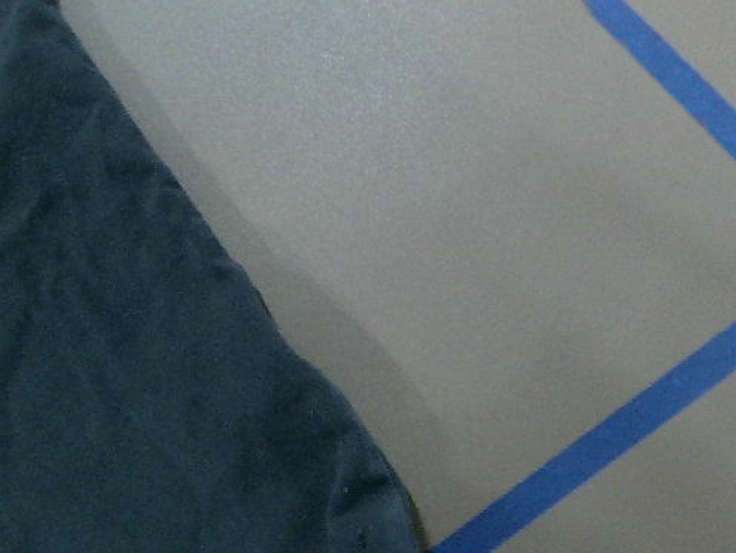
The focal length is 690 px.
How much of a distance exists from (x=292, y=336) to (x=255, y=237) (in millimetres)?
35

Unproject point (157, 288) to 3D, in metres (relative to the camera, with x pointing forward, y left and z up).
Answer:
(0.220, 0.068, -0.004)

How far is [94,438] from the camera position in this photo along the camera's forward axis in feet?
0.705

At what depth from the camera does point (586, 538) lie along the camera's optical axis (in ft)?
0.601

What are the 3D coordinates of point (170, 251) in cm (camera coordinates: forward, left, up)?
(22.2, 6.4, 0.8)

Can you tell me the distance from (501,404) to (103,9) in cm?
20.0

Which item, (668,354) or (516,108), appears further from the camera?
(516,108)

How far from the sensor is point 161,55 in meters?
0.245

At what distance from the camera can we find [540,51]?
21.7cm

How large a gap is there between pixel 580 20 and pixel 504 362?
10.9cm

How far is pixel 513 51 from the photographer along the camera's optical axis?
219 millimetres

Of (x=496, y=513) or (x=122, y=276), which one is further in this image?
(x=122, y=276)

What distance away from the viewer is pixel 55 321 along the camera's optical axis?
227mm

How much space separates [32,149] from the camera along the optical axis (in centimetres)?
24.1

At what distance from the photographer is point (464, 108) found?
21.8 centimetres

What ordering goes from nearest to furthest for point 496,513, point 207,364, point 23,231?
point 496,513, point 207,364, point 23,231

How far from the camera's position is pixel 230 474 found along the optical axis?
0.203 metres

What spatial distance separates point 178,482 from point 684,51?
0.199 metres

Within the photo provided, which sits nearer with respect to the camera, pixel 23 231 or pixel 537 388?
pixel 537 388

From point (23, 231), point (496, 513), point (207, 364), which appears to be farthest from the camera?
point (23, 231)

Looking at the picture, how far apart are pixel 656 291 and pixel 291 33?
0.473 ft

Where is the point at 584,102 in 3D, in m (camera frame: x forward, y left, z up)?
(0.211, -0.066, 0.053)

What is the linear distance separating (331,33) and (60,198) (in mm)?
108
